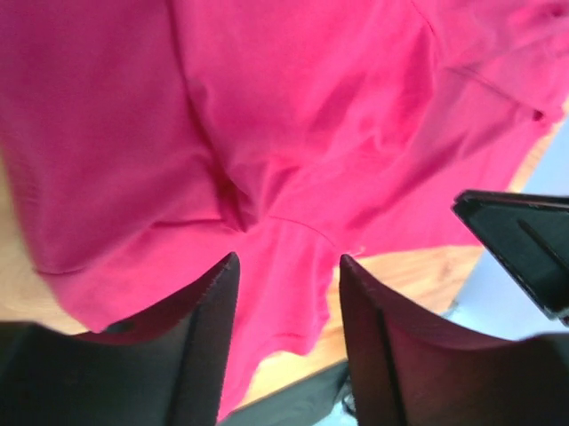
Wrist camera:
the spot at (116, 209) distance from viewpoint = 14 cm
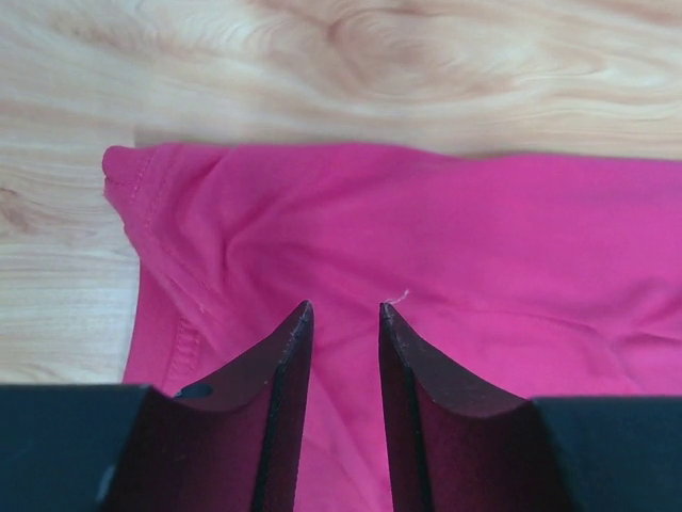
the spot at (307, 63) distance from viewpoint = 19 cm
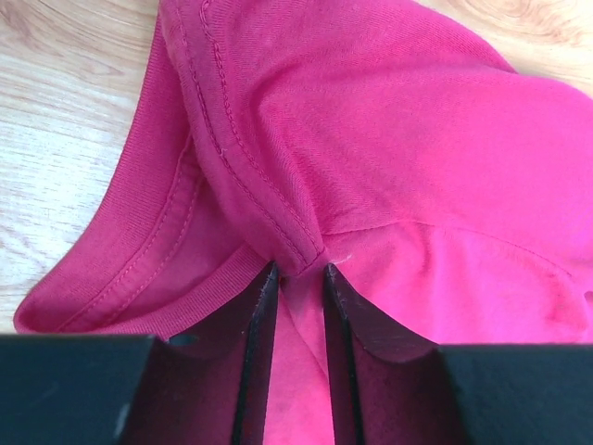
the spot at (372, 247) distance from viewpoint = 16 cm
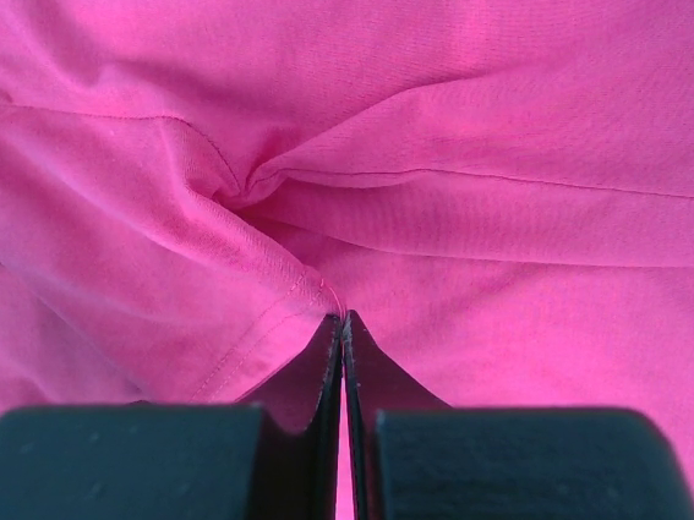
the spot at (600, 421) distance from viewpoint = 3 cm
